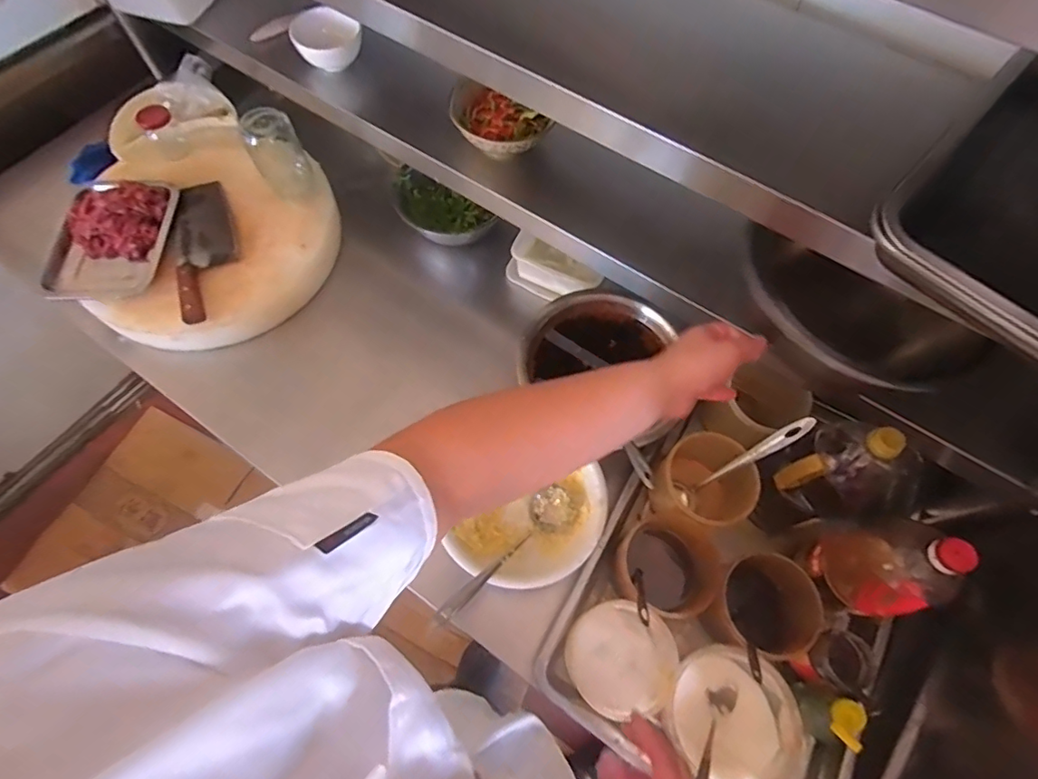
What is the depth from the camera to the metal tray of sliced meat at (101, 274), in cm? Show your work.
Edge pixels: (47, 296), (177, 190)
Physical size across the line of sight ≈ 28.4 cm
Size in pixels = √((177 - 47)² + (296 - 190)²) = 168 px
Focal length ≈ 520 px
Depth = focal length · physical size / size in pixels = 520 · 28.4 / 168 = 87.9 cm
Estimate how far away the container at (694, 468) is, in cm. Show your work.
Edge pixels: (650, 492), (761, 491)
Physical size across the line of sight ≈ 16.0 cm
Size in pixels = √((761 - 650)² + (492 - 491)²) = 111 px
Depth = focal length · physical size / size in pixels = 520 · 16.0 / 111 = 75.0 cm
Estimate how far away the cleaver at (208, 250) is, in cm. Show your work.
Edge pixels: (198, 185), (205, 319)
Physical size across the line of sight ≈ 23.0 cm
Size in pixels = √((205 - 198)² + (319 - 185)²) = 134 px
Depth = focal length · physical size / size in pixels = 520 · 23.0 / 134 = 89.3 cm
